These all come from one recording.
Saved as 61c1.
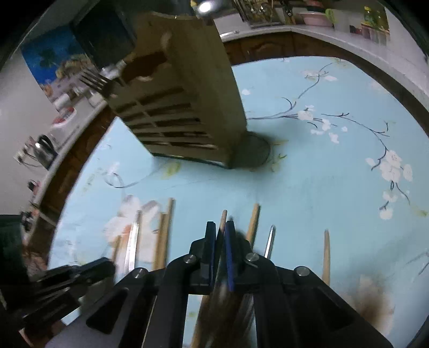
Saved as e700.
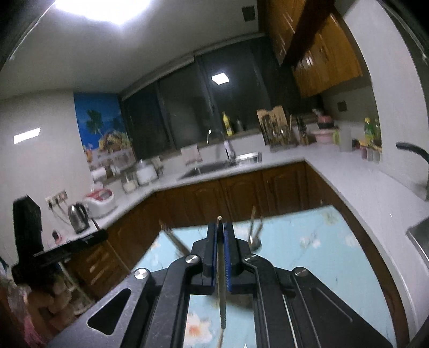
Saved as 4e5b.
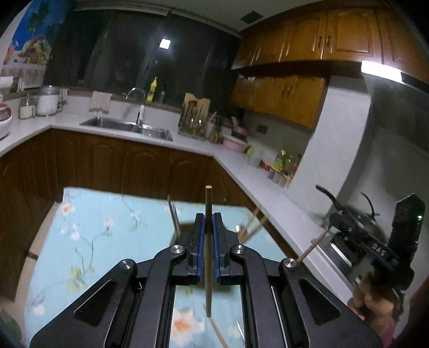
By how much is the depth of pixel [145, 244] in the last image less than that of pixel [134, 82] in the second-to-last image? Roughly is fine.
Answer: 1474 mm
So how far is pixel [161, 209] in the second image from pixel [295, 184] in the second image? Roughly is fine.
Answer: 1321 mm
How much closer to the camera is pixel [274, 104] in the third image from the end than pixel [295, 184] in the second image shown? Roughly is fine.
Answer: 1020 mm
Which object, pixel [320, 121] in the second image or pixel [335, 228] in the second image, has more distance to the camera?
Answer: pixel [320, 121] in the second image
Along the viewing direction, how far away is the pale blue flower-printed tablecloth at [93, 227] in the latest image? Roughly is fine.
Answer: 384 mm
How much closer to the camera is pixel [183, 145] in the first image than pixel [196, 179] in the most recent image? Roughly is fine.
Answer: 1266 mm
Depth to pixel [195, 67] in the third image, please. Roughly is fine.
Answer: 1616 mm
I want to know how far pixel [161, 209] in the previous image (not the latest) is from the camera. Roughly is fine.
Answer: 1663 mm
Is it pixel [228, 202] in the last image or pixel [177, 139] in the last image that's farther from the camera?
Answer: pixel [177, 139] in the last image
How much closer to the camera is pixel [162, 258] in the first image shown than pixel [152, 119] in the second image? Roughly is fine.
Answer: 1971 mm
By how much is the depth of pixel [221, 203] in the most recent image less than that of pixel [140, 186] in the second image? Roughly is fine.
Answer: 753 mm
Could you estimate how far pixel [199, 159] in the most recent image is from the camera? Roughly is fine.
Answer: 1373 mm
